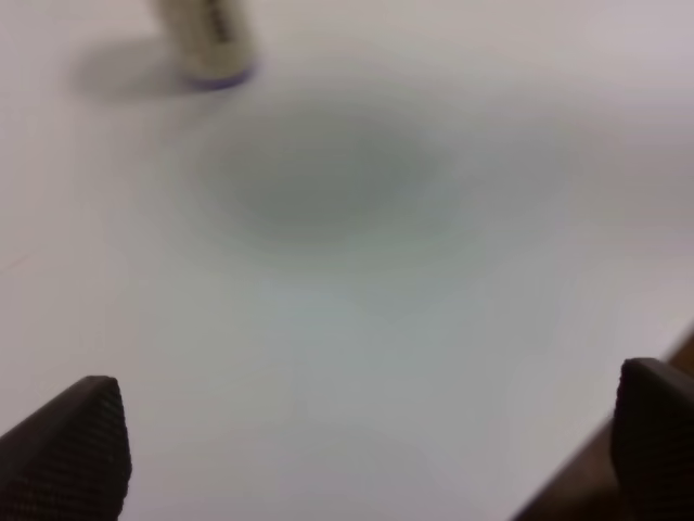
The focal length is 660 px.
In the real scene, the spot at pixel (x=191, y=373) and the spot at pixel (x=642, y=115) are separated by 35.0 cm, point to point.
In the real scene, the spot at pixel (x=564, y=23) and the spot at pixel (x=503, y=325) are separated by 26.8 cm, point to point.
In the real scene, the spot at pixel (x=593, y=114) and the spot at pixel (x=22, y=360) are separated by 40.2 cm, point to point.
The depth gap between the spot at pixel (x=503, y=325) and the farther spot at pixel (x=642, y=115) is 8.0 cm.
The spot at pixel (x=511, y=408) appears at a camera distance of 36.1 cm.
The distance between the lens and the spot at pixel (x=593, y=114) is 46.9 cm.
